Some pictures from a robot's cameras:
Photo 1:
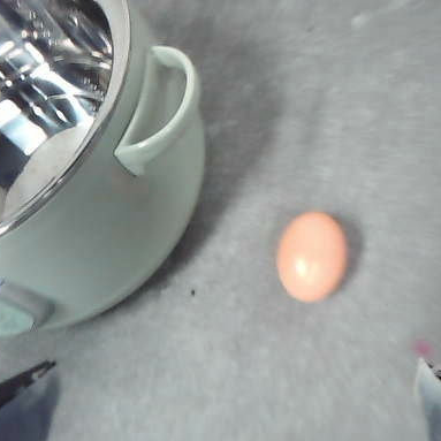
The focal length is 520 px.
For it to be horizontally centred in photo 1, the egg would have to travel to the left.
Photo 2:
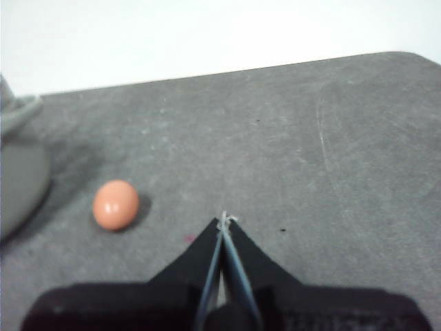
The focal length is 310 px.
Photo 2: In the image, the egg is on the left.
